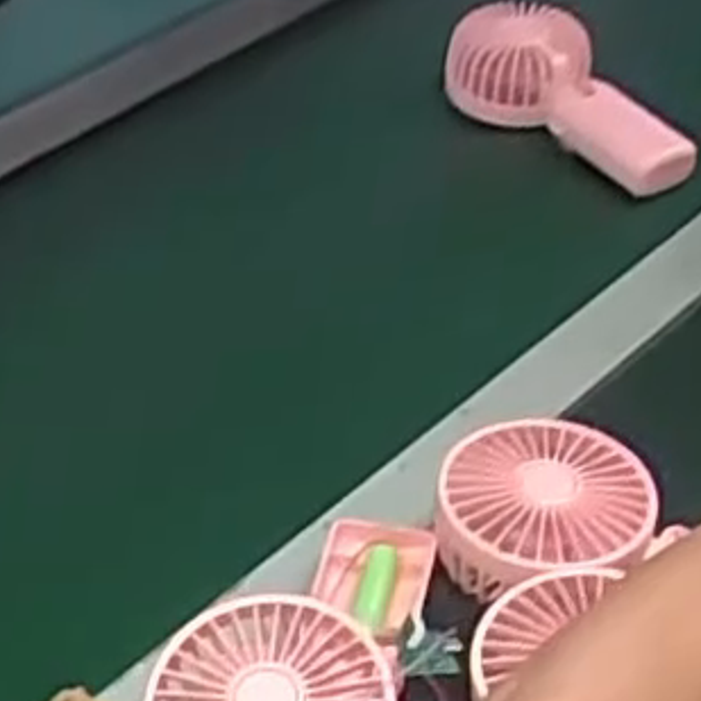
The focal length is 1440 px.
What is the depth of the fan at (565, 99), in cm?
86.0
